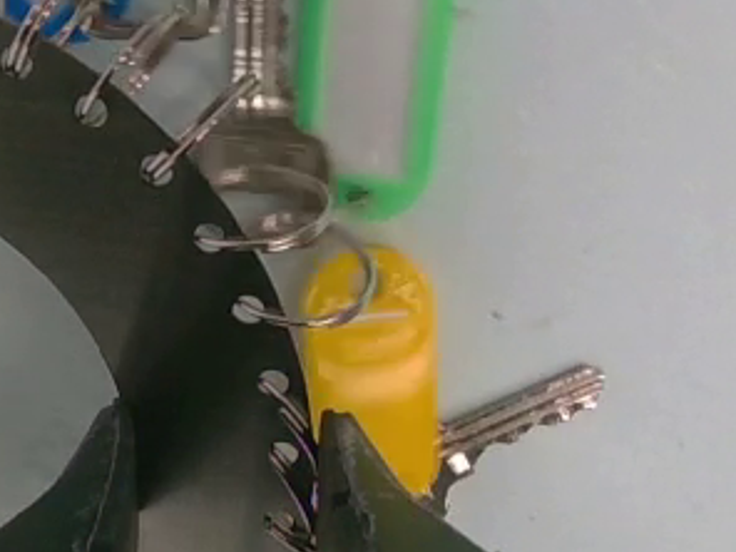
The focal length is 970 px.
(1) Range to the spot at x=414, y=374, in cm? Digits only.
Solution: 15.1
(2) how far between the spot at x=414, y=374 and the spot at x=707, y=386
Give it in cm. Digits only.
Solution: 5.4
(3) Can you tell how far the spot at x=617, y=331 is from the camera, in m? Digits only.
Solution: 0.168
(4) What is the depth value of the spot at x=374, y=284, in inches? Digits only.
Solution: 5.7
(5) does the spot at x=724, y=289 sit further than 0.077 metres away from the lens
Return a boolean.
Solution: True
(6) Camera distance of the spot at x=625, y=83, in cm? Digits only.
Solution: 15.4
